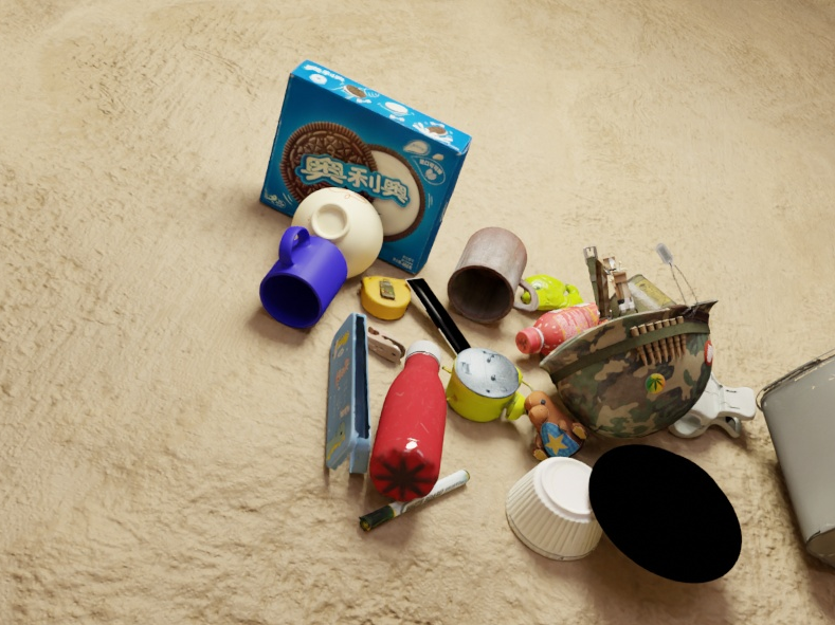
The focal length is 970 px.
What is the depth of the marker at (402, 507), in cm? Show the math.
Edge pixels: (359, 526), (469, 473)
Actual size parallel to the image plane: about 13.0 cm
Apparent size = sqrt((469 - 359)^2 + (526 - 473)^2) = 122 px
Distance = focal length * actual size / apparent size = 970 * 13.0 / 122 = 103.4 cm
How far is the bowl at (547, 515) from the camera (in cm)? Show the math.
Edge pixels: (556, 457), (556, 560)
Actual size parallel to the image plane: about 11.4 cm
Apparent size = 560 - 457 = 103 px
Distance = focal length * actual size / apparent size = 970 * 11.4 / 103 = 107.4 cm
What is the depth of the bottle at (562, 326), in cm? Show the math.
Edge pixels: (519, 350), (594, 304)
Actual size parallel to the image plane: about 11.7 cm
Apparent size = sqrt((594 - 519)^2 + (350 - 304)^2) = 88 px
Distance = focal length * actual size / apparent size = 970 * 11.7 / 88 = 129.0 cm
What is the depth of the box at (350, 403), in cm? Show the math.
Edge pixels: (352, 312), (351, 473)
Actual size parallel to the image plane: about 17.9 cm
Apparent size = sqrt((352 - 351)^2 + (473 - 312)^2) = 161 px
Distance = focal length * actual size / apparent size = 970 * 17.9 / 161 = 107.8 cm
